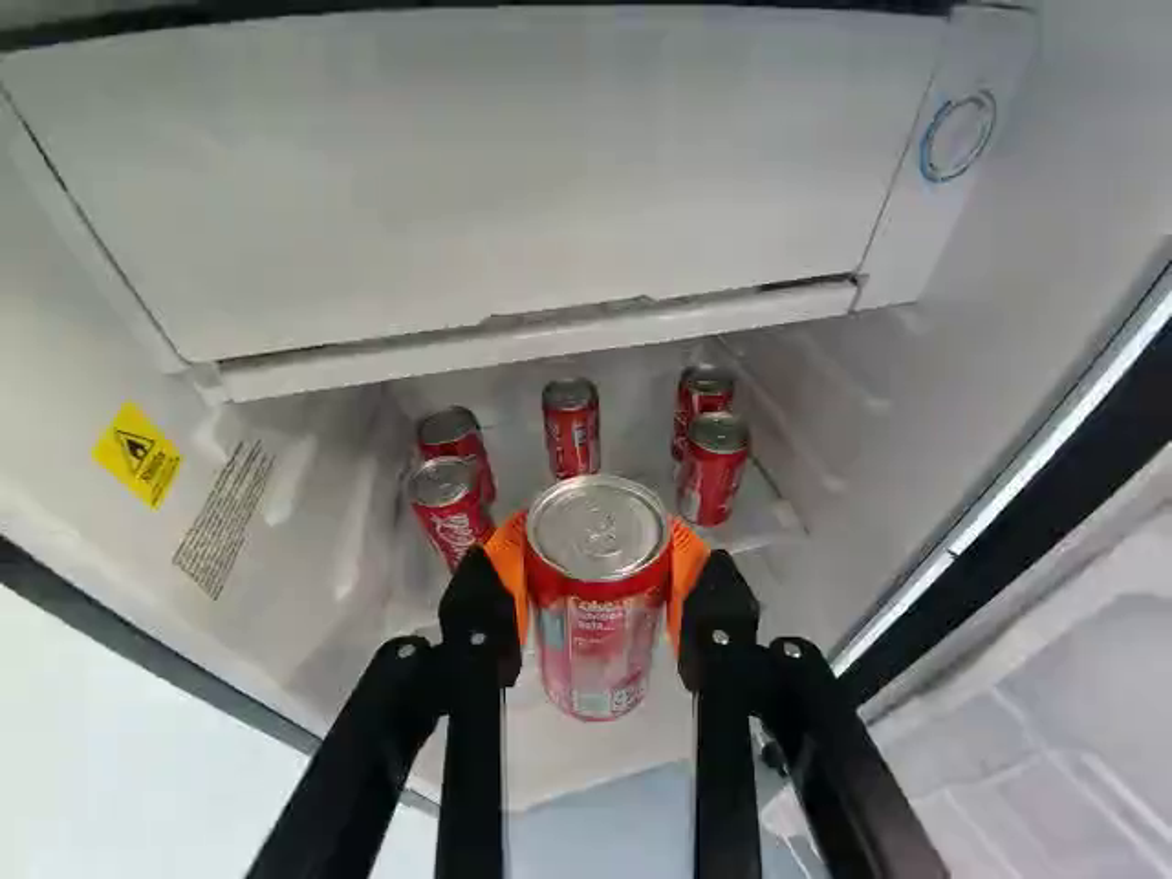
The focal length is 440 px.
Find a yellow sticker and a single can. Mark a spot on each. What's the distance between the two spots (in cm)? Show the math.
Yellow sticker: at (138, 456), depth ≈ 16.5 cm
Single can: at (572, 431), depth ≈ 42.5 cm
Offset in the image plane ≈ 15.2 cm
Depth offset = 42.5 − 16.5 = 26.0 cm
Straight-line distance = √(offset in the image plane² + depth offset²) = √(15.2² + 26.0²) = 30.1 cm
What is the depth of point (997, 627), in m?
0.27
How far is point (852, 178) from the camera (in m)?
0.20
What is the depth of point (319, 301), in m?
0.18
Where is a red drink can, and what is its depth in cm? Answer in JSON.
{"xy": [599, 607], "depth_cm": 15.0}
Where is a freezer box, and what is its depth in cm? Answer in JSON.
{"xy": [552, 184], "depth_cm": 17.3}
